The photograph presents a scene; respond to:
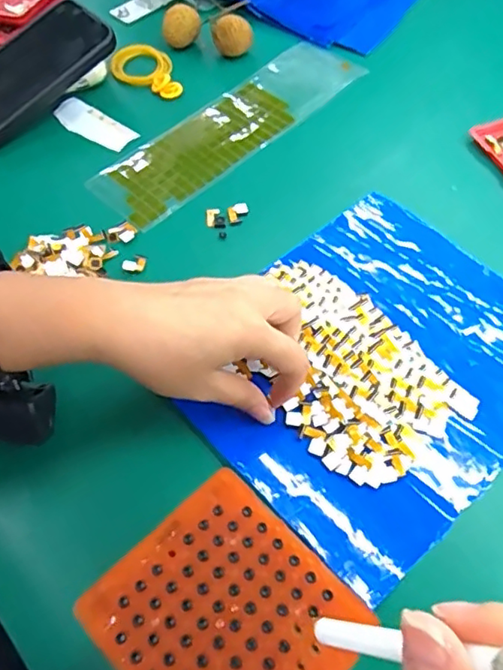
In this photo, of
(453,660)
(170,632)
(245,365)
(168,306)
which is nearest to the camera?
(453,660)

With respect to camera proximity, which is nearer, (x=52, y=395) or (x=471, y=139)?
(x=52, y=395)

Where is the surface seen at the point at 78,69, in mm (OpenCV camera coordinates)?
(-144, -221, 467)

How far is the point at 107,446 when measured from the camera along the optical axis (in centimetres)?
32.9

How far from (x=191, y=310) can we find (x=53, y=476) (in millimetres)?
128

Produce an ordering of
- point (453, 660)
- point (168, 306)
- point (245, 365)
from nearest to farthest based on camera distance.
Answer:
point (453, 660) < point (168, 306) < point (245, 365)

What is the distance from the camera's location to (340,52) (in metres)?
0.550

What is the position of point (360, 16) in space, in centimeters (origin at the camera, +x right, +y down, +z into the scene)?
(11.1, -32.5, 58.3)

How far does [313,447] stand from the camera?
33.4 cm

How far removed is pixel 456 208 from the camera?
1.453 ft

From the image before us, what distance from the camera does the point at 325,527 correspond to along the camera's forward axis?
12.28 inches

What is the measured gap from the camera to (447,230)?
17.00 inches

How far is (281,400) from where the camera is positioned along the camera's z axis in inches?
13.34

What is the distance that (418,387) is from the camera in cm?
35.4

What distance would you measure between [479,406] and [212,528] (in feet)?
0.639

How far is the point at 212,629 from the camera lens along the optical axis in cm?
21.8

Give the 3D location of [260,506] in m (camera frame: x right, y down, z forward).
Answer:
(0.004, 0.074, 0.246)

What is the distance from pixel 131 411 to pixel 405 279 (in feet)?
0.688

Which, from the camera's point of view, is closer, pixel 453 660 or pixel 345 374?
pixel 453 660

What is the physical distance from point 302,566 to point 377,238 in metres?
0.266

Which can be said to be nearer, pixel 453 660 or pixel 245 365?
pixel 453 660

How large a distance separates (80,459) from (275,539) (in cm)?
14.0

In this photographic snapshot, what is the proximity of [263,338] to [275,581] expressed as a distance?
0.391 feet
